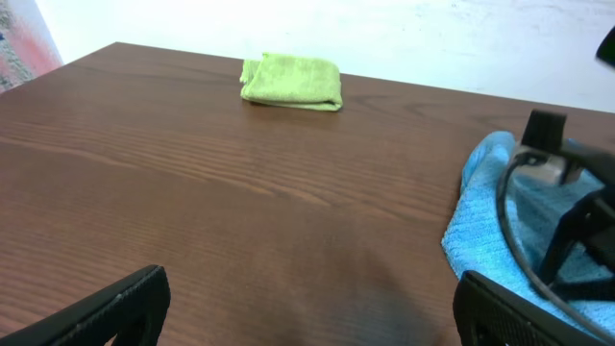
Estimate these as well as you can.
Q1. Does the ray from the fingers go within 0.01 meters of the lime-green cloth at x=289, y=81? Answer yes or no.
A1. No.

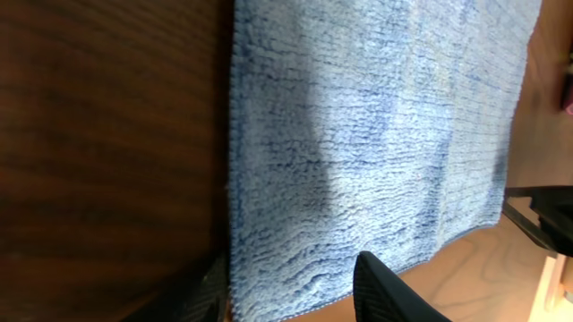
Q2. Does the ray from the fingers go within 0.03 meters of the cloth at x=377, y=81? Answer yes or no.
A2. No.

